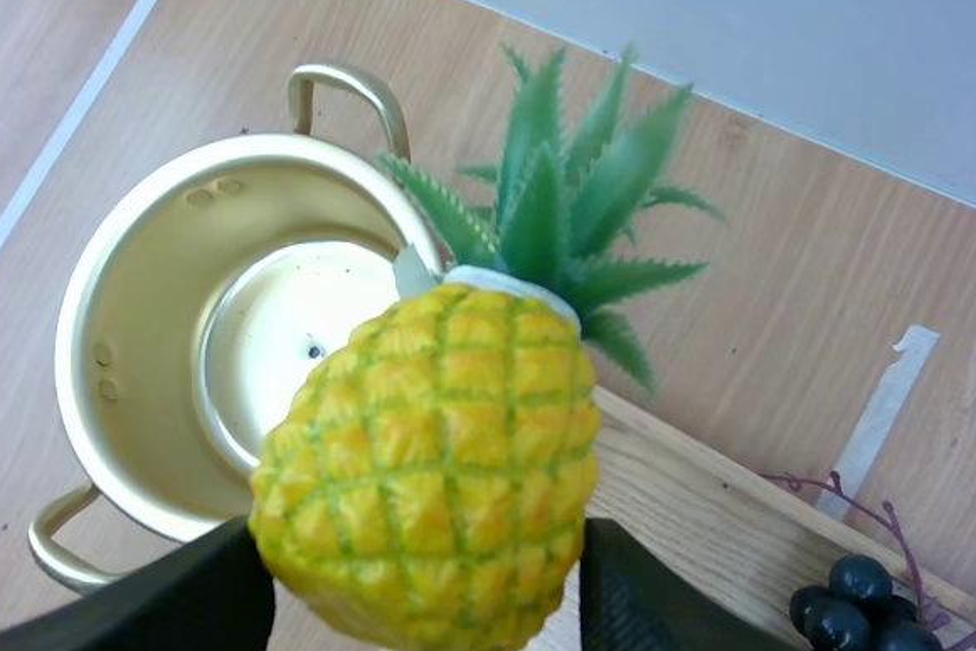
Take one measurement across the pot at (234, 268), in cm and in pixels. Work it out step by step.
Physical size ~ 20.8 cm
Edge pixels: (31, 545), (392, 96)
Size in the image = sqrt((392 - 31)**2 + (545 - 96)**2) = 576 px
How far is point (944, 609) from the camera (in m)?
0.234
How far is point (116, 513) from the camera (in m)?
0.326
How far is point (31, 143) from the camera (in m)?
0.375
